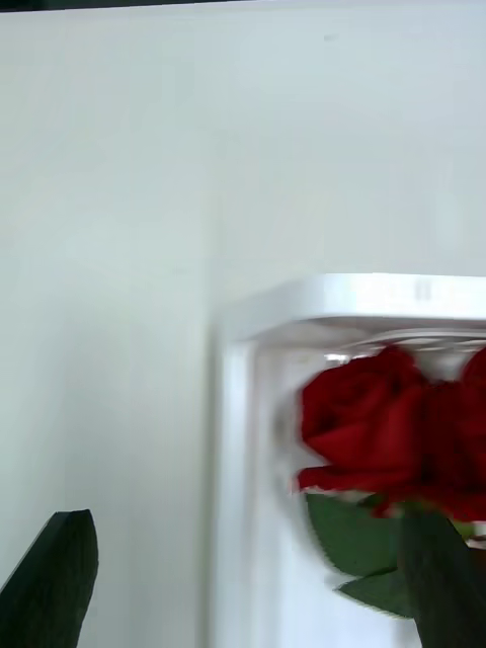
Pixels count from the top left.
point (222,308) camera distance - 24.8 centimeters.
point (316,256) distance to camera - 24.9 centimeters.
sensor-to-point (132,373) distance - 24.6 centimeters.
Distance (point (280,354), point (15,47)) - 26.0 centimeters.
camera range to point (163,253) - 24.9 centimeters.
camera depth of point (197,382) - 24.6 centimeters.
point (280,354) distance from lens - 24.1 centimeters.
